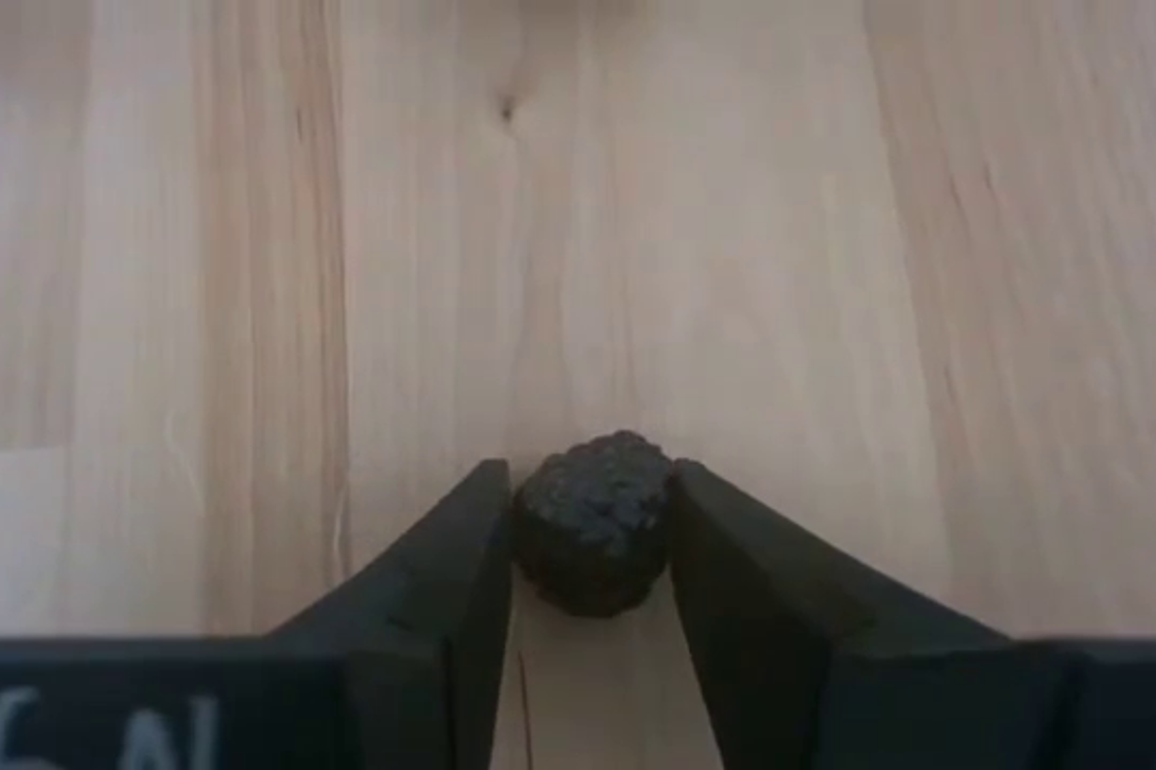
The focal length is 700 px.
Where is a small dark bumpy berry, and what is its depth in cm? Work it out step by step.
Pixel: (587, 525)
Endpoints: (592, 441), (592, 617)
Size in the image = 617 - 441 = 176 px
Real size ~ 2.3 cm
Distance = focal length * real size / size in the image = 700 * 2.3 / 176 = 9.1 cm
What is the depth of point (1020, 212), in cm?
10.9
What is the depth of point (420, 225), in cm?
11.1
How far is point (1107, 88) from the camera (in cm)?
11.1
